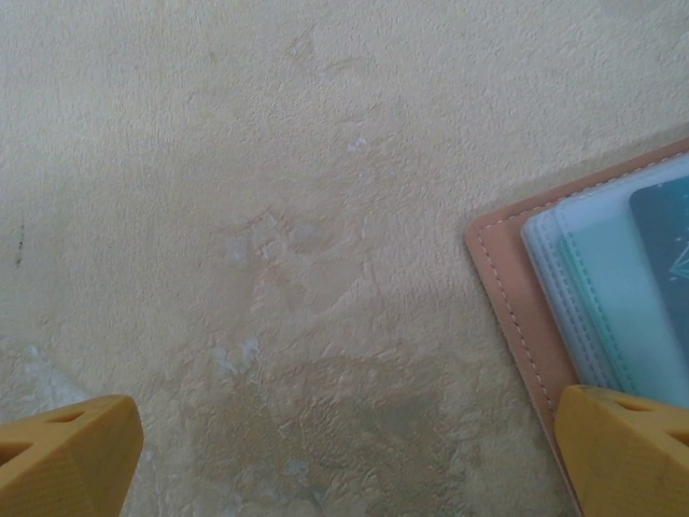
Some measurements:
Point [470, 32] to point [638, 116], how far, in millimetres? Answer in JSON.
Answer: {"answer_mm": 48}
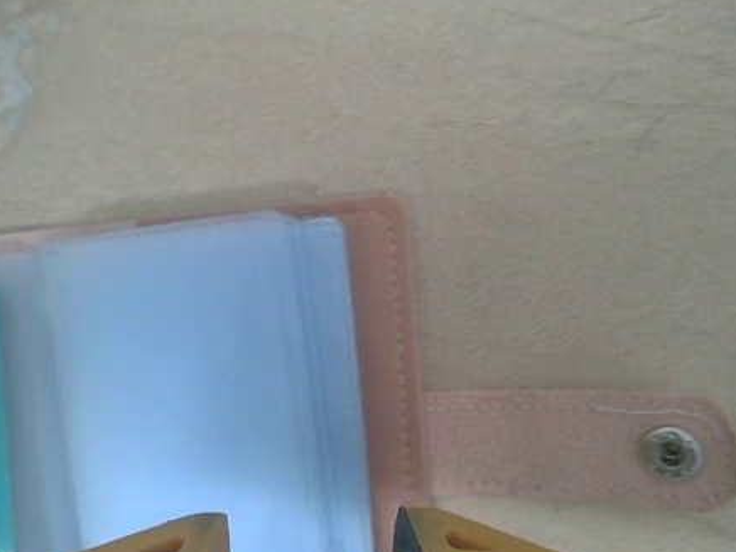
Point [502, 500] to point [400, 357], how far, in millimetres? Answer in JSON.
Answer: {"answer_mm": 36}
